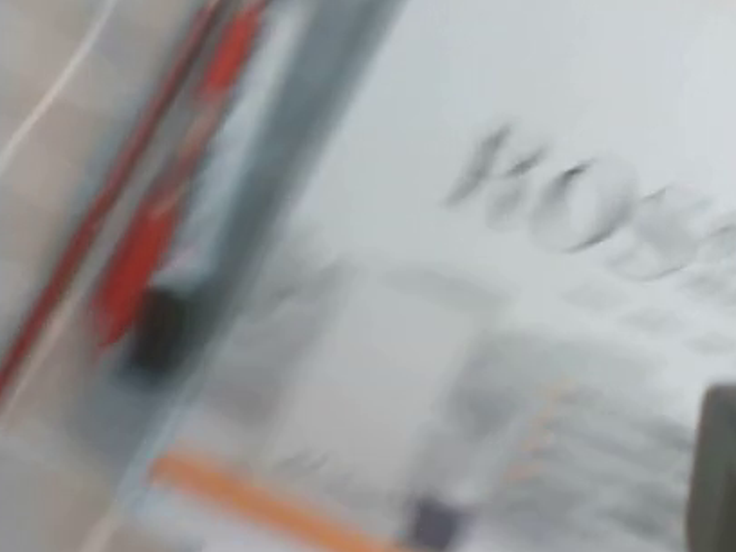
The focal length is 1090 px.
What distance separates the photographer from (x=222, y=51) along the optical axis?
0.395 m

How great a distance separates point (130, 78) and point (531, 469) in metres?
0.204

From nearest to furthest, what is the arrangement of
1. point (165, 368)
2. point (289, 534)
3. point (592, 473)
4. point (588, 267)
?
point (592, 473), point (289, 534), point (588, 267), point (165, 368)

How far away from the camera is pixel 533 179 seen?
0.334m

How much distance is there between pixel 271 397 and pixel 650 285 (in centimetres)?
11.5

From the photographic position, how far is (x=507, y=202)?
33.2cm

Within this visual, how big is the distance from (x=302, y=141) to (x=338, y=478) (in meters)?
0.130

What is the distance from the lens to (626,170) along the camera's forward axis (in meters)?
0.334

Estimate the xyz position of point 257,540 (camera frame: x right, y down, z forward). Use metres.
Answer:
(-0.030, 0.072, 0.298)

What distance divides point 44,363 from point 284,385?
0.303ft

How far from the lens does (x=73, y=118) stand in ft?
1.279

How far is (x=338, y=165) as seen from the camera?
1.110 ft

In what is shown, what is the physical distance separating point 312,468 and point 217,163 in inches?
4.94

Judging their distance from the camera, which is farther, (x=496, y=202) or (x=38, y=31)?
(x=38, y=31)

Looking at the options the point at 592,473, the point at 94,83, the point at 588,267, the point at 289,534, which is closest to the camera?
the point at 592,473

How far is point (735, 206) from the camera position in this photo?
1.078 feet

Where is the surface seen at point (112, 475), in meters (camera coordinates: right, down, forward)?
(-0.080, 0.062, 0.342)

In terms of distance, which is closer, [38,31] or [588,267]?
[588,267]

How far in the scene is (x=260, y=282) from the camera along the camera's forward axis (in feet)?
1.067

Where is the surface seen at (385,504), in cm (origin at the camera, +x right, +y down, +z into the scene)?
(0.5, 6.2, 29.9)

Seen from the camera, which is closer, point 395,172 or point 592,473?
point 592,473

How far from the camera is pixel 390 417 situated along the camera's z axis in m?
0.308
